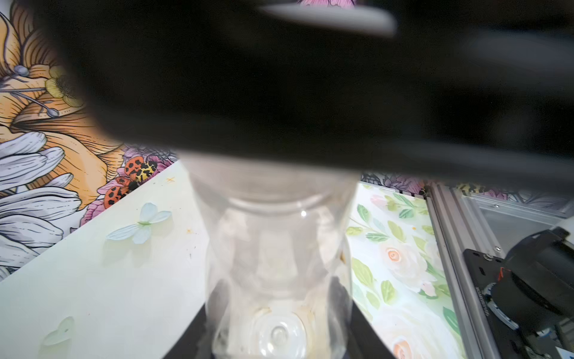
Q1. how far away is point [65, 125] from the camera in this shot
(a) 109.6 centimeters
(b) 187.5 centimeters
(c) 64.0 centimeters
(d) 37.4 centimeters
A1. (d)

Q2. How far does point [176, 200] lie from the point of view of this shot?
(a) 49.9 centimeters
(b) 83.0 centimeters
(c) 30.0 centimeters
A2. (a)

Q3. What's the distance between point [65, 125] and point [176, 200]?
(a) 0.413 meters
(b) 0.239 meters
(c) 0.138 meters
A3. (b)

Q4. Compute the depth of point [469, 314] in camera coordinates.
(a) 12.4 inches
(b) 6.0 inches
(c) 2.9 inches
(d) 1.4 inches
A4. (a)

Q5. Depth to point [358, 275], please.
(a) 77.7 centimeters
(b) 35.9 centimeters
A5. (b)

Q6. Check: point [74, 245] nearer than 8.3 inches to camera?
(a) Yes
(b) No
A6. (b)

